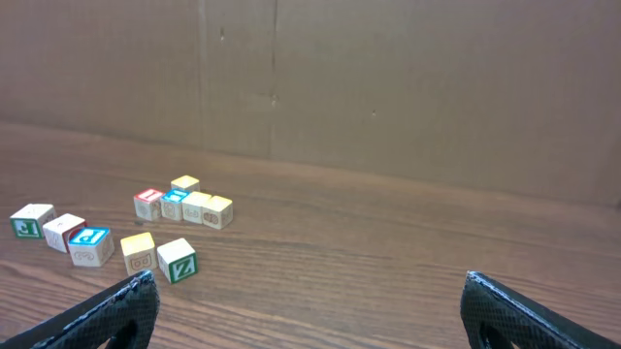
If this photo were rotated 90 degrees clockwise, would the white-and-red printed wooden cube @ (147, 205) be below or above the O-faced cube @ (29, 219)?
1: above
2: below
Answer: 2
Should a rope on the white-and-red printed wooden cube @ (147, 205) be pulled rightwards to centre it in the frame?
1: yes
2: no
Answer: 1
